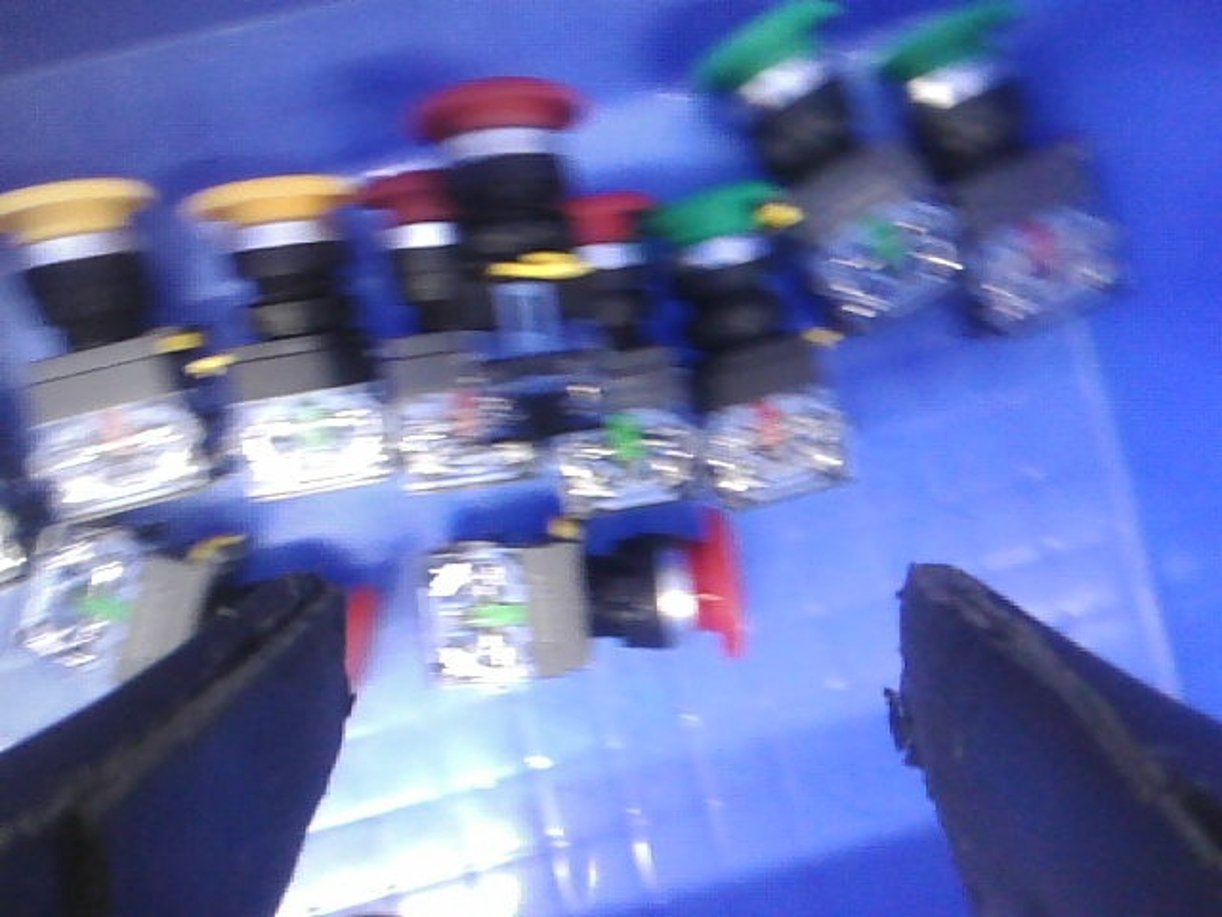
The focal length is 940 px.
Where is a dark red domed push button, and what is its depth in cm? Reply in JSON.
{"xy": [503, 100], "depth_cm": 20.2}
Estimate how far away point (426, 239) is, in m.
0.224
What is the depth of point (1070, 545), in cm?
24.5
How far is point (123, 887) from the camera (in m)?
0.068
